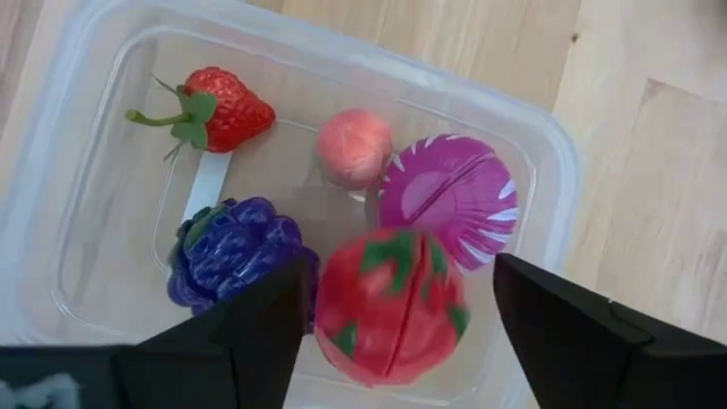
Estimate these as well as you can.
Quick one: is the tupperware leftward of the tool tip?
Answer: yes
Quick one: is the strawberry near [225, 115] leftward of the tool tip?
Answer: yes
Up or down, and how much, to bring the fingers in line with the tupperware in the wrist camera picture? I need it in mm.
Answer: 4 up
How far ahead, along the approach direction, is the tupperware from the gripper fingers? I need it in mm. Number only.
Answer: 50
